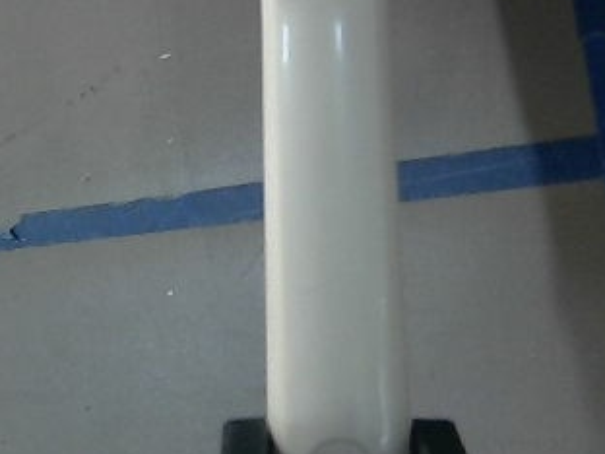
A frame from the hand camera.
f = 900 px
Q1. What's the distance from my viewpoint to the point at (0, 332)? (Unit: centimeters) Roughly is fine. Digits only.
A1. 28

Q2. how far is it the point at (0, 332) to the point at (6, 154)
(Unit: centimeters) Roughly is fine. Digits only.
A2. 6

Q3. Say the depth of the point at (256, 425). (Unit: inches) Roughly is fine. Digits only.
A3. 6

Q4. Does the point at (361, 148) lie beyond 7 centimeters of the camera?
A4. Yes.

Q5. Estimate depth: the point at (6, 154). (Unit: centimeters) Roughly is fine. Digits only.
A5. 27

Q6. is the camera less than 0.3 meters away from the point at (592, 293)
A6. Yes.

